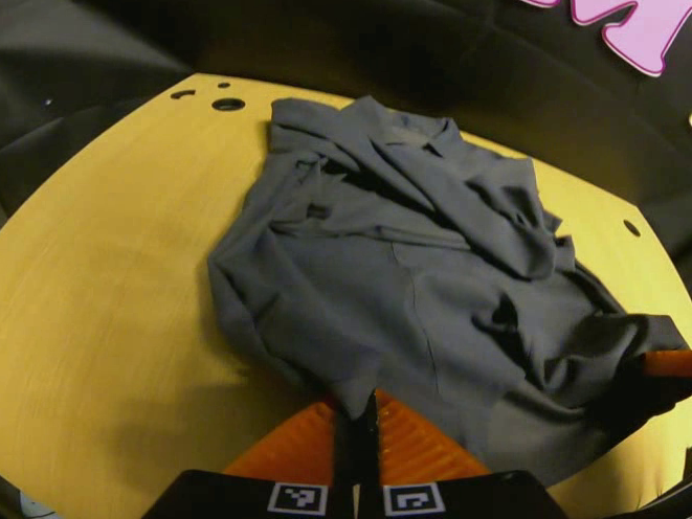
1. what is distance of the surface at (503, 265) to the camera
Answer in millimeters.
About 320 mm
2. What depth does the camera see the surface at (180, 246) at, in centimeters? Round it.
About 28 cm
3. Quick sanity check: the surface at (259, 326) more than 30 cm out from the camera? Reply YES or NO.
NO
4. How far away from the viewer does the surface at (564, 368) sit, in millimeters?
About 234 mm
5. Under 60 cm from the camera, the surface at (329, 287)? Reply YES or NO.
YES
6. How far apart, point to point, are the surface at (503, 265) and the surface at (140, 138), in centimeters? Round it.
About 49 cm
